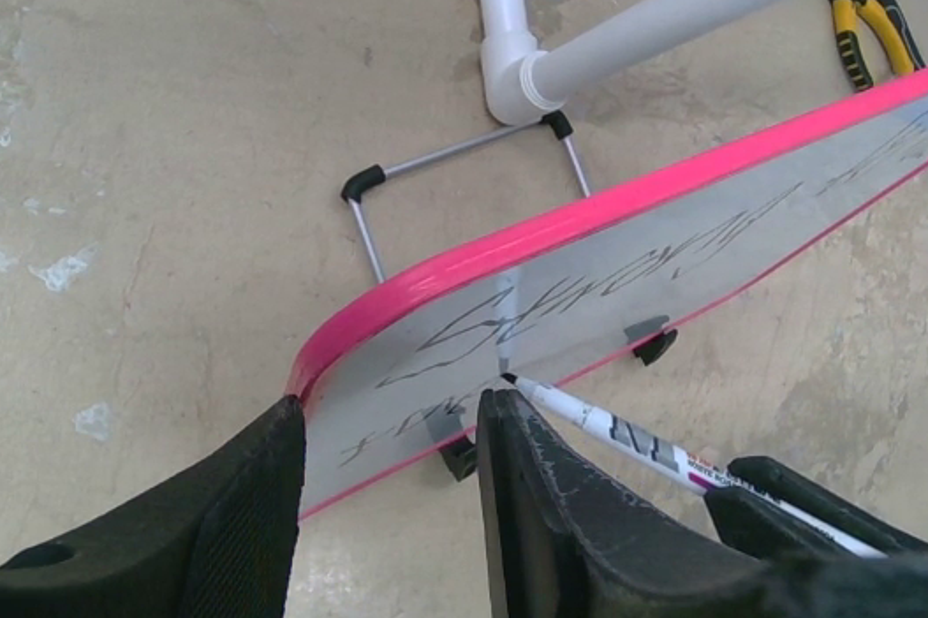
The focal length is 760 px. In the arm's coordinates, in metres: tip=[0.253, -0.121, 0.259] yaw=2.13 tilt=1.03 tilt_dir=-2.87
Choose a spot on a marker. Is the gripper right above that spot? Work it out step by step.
Marker: at (694, 470)
Going straight down, the gripper lands at: (365, 396)
Offset right in the picture ≈ 0.118 m
Offset up in the picture ≈ -0.025 m
Picture right, in the arm's axes = (cos(yaw), sin(yaw)) = (cos(2.13), sin(2.13)) = (-0.531, 0.848)
Picture up, in the arm's axes = (-sin(yaw), cos(yaw)) = (-0.848, -0.531)
Move = offset right * picture right + offset up * picture up = 0.118 * (-0.531, 0.848) + (-0.025) * (-0.848, -0.531) = (-0.041, 0.113) m
Goal = tip + move = (0.253, -0.121) + (-0.041, 0.113) = (0.212, -0.008) m
Length of the move = sqrt((-0.041)^2 + 0.113^2) = 0.120 m
Lined up (within 0.02 m)? 0.120 >= 0.02, so no
